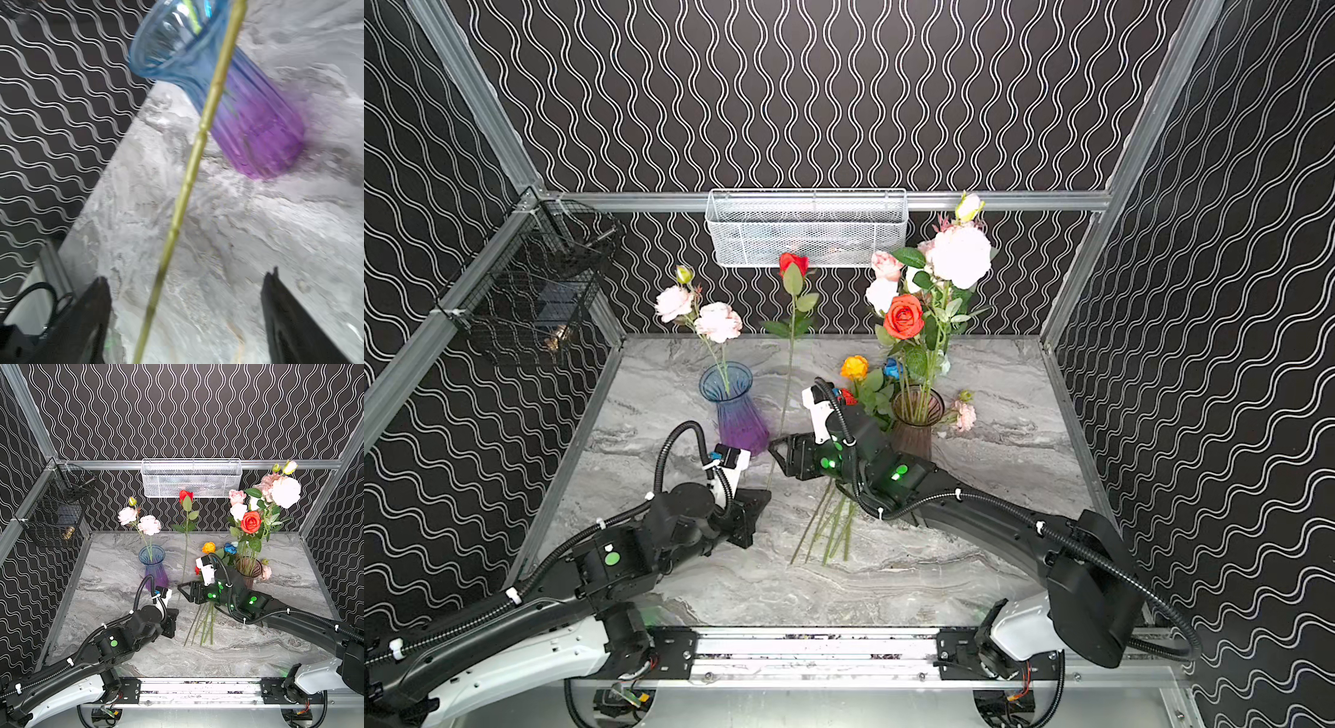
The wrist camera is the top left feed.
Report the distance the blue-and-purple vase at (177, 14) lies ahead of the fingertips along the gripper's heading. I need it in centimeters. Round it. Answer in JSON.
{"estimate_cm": 20}
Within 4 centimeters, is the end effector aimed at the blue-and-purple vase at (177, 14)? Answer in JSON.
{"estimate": false}
